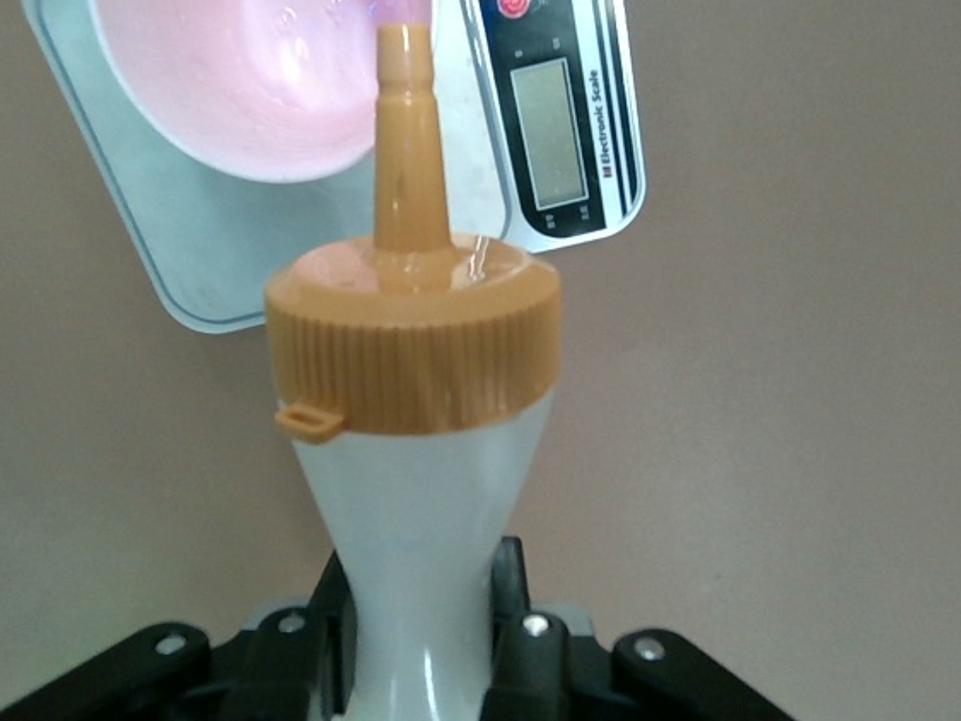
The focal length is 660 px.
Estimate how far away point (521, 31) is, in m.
0.240
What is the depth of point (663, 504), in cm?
36.2
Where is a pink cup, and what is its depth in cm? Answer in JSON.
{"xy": [236, 28], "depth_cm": 19.9}
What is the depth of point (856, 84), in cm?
27.2
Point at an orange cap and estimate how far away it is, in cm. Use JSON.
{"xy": [410, 330], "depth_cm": 9.2}
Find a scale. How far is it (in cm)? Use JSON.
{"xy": [535, 91], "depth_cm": 24.9}
